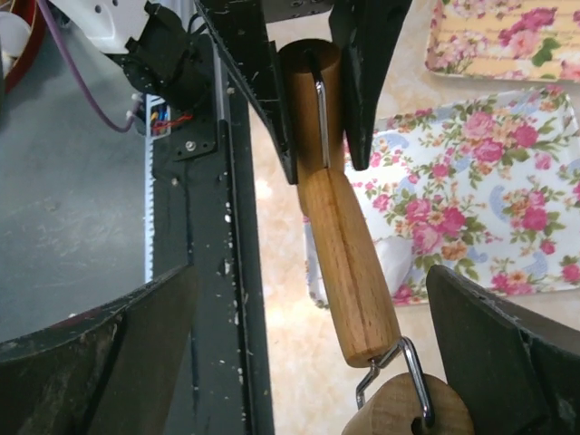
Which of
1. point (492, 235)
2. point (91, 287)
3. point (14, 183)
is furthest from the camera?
point (14, 183)

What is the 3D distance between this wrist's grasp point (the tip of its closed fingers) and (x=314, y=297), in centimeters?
29.2

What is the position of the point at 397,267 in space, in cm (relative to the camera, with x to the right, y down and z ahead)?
(10.6, 4.9, 37.7)

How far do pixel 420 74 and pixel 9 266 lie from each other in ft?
2.14

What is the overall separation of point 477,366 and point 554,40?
0.46 m

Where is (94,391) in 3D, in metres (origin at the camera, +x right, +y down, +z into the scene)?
(-0.040, 0.036, 0.084)

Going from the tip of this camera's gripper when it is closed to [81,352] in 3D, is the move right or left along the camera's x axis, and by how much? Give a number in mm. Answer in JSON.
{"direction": "left", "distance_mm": 49}

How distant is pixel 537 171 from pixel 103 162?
0.58 meters

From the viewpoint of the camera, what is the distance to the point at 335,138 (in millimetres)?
179

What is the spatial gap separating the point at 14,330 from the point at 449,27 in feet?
2.35

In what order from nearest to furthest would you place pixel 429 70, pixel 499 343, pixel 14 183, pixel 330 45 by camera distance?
1. pixel 499 343
2. pixel 330 45
3. pixel 429 70
4. pixel 14 183

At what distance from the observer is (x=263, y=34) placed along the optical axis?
0.14 m

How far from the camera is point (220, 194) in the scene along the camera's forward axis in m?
0.52

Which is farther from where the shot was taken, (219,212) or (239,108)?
(239,108)

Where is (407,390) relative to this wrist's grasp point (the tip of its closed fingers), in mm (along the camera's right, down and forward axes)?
(22, 23, -51)

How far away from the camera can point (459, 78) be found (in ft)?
1.46

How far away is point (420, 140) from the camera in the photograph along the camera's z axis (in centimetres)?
43.9

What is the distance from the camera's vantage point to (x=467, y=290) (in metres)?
0.11

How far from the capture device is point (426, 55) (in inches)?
17.70

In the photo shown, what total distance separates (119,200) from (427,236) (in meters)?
0.43

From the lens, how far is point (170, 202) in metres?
0.54

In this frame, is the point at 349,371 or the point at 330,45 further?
the point at 349,371

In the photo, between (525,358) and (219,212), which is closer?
(525,358)

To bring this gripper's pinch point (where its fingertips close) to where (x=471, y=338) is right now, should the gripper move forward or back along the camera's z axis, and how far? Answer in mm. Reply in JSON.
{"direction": "back", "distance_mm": 46}

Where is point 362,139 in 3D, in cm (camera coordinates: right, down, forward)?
(3.3, -3.5, 17.6)

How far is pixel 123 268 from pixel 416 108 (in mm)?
431

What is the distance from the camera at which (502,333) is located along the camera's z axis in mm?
86
